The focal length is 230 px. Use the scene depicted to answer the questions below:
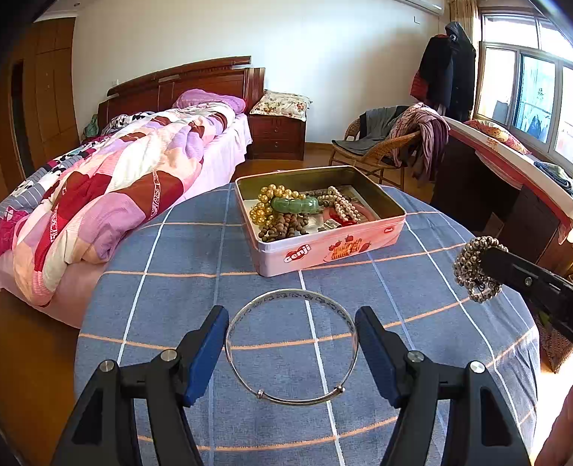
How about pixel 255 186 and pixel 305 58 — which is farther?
pixel 305 58

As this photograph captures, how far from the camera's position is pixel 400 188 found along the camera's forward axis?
1280 mm

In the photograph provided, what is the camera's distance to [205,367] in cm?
7.6

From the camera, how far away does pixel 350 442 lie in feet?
0.360

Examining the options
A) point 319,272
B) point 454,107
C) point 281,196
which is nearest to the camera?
point 319,272

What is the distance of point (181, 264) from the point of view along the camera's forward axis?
9.80 inches

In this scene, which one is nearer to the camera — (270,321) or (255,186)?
(270,321)

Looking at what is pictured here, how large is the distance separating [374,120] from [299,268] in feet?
4.812

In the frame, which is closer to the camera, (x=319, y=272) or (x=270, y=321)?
(x=270, y=321)

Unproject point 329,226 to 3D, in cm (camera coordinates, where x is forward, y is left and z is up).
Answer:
(28.3, -5.4, 0.8)

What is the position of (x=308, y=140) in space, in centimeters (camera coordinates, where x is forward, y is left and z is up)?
(240.2, -24.3, 102.4)

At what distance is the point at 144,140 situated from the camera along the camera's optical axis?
29.46 inches

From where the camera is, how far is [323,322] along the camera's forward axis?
0.201 m

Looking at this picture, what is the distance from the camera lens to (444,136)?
0.967 meters

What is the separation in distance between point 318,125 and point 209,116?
4.451ft

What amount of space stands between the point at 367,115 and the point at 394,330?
5.034 feet

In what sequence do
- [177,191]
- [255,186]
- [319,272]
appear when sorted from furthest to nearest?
[177,191] > [255,186] > [319,272]

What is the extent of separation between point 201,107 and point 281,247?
5.980 ft

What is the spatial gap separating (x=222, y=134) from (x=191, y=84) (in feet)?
3.595

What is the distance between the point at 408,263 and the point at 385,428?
0.662 ft

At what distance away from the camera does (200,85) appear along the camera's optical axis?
1.830 metres

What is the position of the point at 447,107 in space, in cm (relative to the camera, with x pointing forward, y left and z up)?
(145.3, -142.0, 116.1)

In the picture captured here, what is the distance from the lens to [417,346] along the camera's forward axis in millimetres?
174
